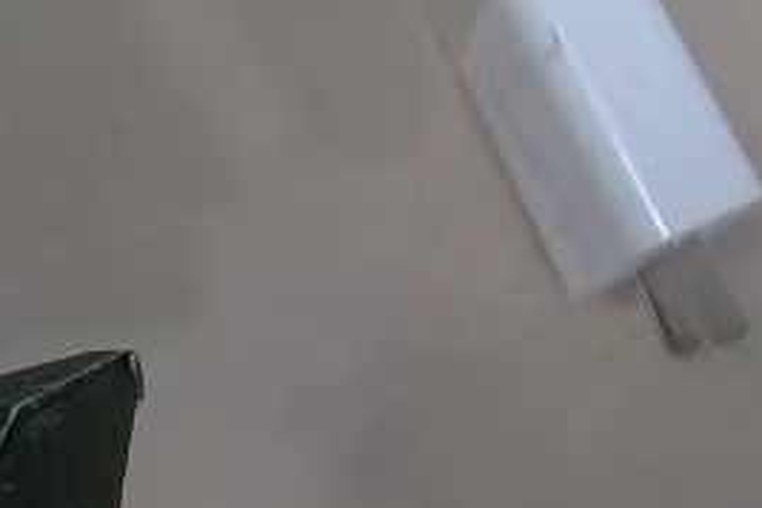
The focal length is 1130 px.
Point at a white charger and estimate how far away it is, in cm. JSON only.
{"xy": [620, 149], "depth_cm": 16.0}
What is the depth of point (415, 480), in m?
0.178
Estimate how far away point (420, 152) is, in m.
0.192
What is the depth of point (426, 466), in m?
0.178
